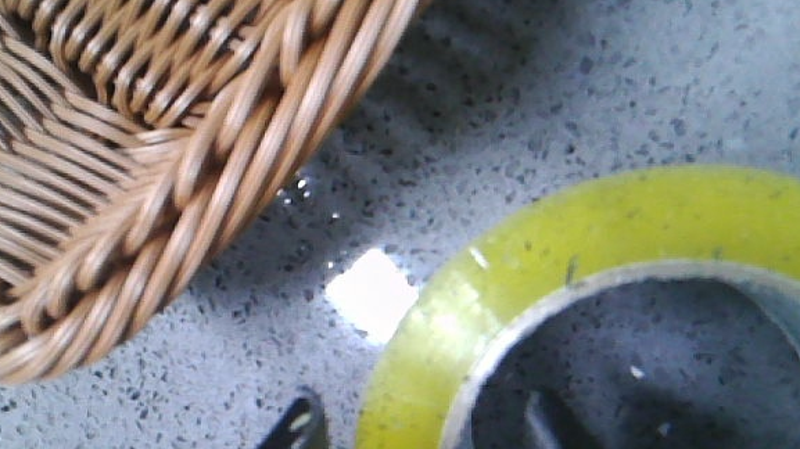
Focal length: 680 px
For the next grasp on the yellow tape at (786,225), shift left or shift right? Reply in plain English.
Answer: With respect to the fingers, the yellow tape at (786,225) is located on the right.
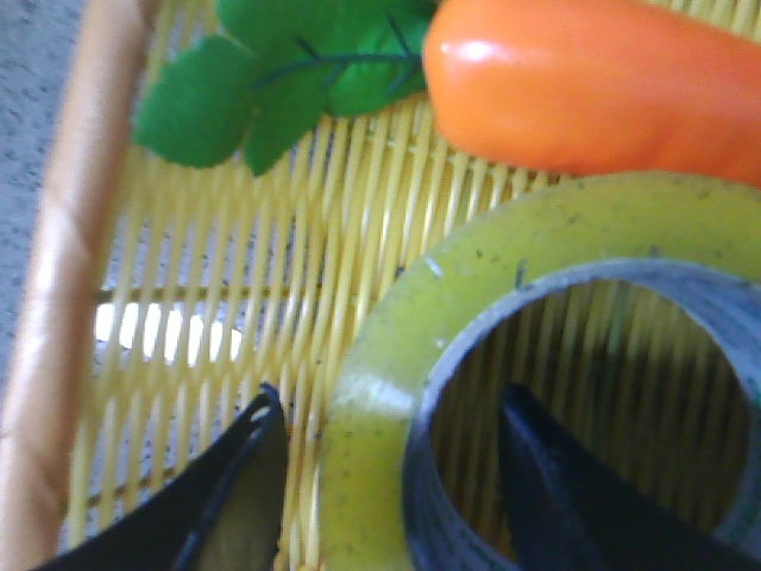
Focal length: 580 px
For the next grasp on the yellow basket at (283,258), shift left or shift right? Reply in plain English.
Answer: With respect to the fingers, the yellow basket at (283,258) is located on the left.
